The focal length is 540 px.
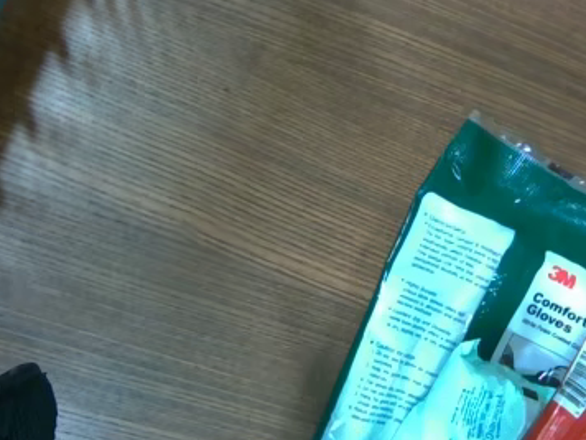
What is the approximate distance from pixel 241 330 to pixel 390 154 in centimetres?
11.6

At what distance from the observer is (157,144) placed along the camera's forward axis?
0.266 m

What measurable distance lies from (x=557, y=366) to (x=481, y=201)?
9.5 cm

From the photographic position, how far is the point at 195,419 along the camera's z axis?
0.895 ft

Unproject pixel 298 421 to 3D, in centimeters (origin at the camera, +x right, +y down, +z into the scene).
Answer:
(0.4, 10.2, 27.5)

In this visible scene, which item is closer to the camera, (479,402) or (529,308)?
(479,402)

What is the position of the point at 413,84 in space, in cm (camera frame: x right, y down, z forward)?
(6.3, -7.0, 27.0)

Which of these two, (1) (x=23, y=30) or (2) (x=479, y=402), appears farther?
(1) (x=23, y=30)

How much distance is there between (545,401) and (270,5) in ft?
0.757

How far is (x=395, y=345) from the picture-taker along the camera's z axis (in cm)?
25.8

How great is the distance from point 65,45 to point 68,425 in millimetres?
180

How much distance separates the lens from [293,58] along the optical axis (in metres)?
0.267

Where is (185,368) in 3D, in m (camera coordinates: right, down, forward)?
(-0.052, 0.072, 0.271)

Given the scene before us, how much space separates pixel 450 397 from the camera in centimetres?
23.7

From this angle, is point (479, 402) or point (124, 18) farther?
point (124, 18)

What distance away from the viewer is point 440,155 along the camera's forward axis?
272 millimetres

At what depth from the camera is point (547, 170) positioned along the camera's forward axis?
10.41 inches

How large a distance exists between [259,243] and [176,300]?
4.8cm

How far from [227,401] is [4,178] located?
14.9 centimetres

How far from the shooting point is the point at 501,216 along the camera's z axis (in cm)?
26.0

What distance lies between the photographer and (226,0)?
10.41 inches
